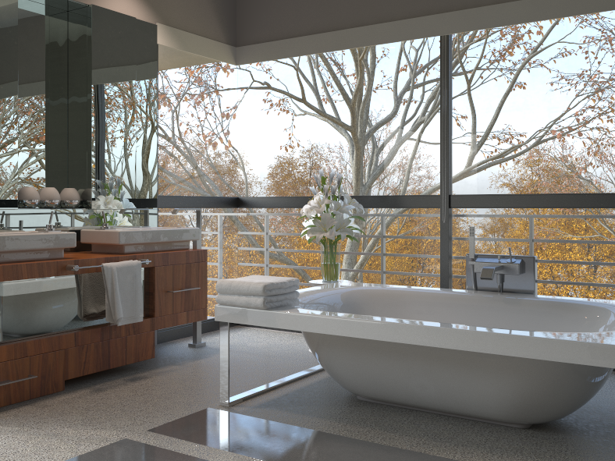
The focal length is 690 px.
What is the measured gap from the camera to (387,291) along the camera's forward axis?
4242 mm

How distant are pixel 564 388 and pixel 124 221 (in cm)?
297

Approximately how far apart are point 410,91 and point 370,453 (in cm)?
1643

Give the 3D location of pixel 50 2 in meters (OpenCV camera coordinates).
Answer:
(-1.64, -1.45, 4.29)

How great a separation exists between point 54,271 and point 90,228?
2.70ft

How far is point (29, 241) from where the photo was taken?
357 cm

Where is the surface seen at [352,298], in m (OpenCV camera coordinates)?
(0.27, 0.41, 4.20)

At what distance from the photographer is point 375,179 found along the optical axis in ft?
60.7

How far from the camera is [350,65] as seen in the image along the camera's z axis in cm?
763

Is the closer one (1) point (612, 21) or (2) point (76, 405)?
(2) point (76, 405)

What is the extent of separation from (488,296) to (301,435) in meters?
1.48

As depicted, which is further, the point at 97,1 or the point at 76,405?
the point at 97,1

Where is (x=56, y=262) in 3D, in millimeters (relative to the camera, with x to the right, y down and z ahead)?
(-1343, 172, 3652)

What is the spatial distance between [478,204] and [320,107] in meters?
15.7

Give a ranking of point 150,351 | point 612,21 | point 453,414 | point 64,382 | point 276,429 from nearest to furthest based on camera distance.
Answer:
point 276,429 < point 453,414 < point 64,382 < point 150,351 < point 612,21

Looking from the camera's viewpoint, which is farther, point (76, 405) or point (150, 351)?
point (150, 351)

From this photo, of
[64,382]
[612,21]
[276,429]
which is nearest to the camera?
[276,429]

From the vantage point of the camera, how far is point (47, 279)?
12.0 feet

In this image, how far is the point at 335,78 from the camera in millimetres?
16709

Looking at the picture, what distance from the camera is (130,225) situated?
4.73 metres

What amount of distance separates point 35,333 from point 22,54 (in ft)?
5.85

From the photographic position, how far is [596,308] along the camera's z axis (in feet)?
11.8

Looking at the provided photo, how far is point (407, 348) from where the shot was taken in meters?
3.19
